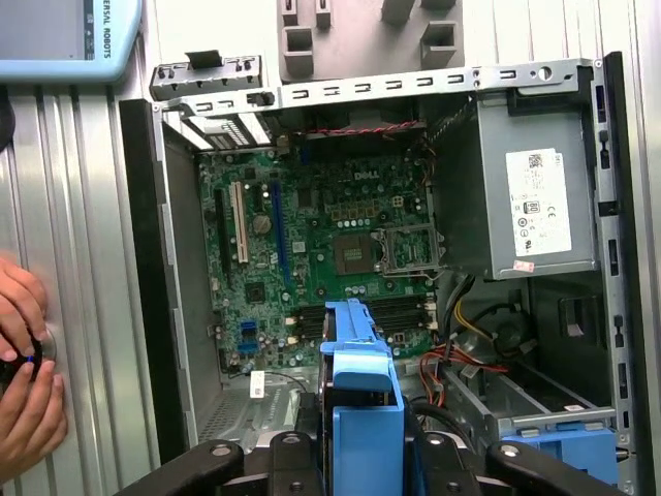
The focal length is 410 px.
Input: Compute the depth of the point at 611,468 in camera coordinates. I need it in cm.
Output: The point at 611,468 sits about 29.7 cm away.
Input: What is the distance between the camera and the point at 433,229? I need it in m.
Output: The point at 433,229 sits about 0.426 m away.
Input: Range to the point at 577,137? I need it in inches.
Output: I'd estimate 11.9 in.
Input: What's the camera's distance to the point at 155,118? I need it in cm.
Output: Roughly 29.1 cm.
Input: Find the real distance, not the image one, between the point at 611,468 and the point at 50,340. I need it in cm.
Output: Best guess: 55.5 cm.
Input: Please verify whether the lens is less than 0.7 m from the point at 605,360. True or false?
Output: true
